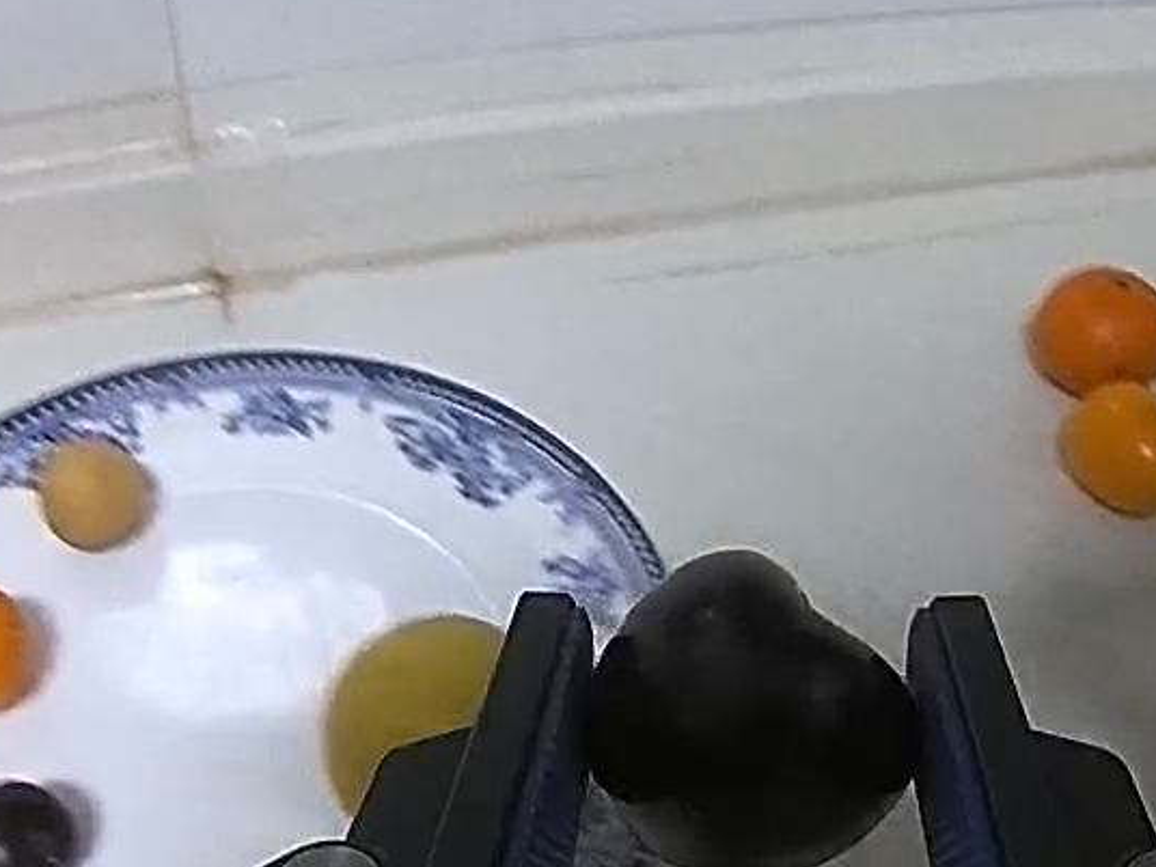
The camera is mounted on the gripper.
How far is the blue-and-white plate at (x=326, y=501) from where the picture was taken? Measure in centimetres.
About 32.3cm.
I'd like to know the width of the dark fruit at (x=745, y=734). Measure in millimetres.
About 28mm.
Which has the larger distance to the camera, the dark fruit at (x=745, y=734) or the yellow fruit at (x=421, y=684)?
The yellow fruit.
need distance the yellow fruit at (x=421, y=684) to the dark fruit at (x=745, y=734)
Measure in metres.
About 0.144m.
